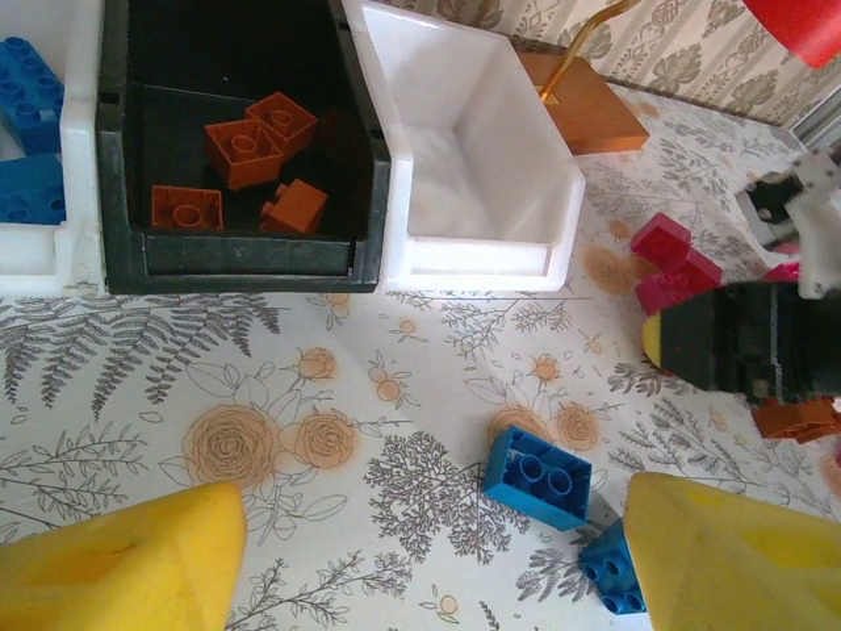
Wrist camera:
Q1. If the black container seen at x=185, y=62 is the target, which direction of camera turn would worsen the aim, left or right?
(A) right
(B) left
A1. (A) right

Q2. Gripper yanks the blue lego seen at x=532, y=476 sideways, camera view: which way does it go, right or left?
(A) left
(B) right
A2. (A) left

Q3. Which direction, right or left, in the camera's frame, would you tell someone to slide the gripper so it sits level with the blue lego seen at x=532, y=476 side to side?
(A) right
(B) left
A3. (A) right

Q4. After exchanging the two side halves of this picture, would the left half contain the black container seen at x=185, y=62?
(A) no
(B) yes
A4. (A) no

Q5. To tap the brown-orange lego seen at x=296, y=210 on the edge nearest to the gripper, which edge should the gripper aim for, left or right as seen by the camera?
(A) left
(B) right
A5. (B) right

